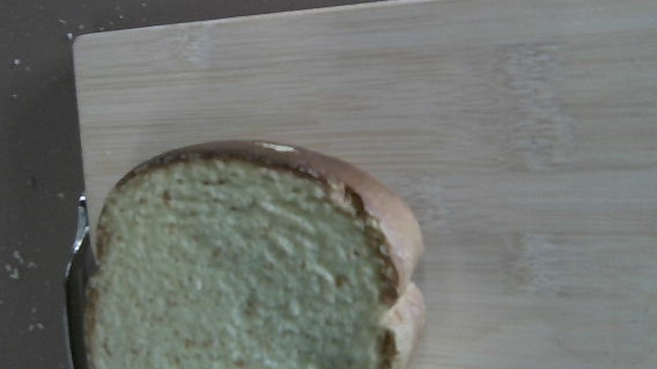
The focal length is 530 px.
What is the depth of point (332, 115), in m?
0.181
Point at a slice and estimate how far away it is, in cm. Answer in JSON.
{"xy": [270, 278], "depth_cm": 14.0}
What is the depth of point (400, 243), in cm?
14.1
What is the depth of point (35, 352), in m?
0.239
